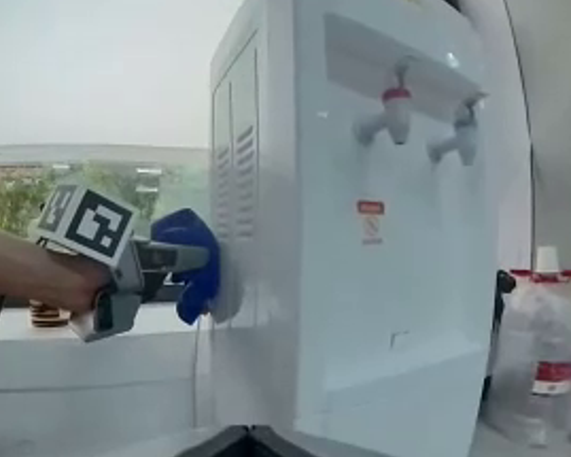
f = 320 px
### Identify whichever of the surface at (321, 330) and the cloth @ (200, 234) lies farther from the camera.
the cloth @ (200, 234)

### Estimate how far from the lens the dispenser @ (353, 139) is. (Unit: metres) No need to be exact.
0.30 meters

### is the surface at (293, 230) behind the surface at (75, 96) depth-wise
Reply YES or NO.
NO

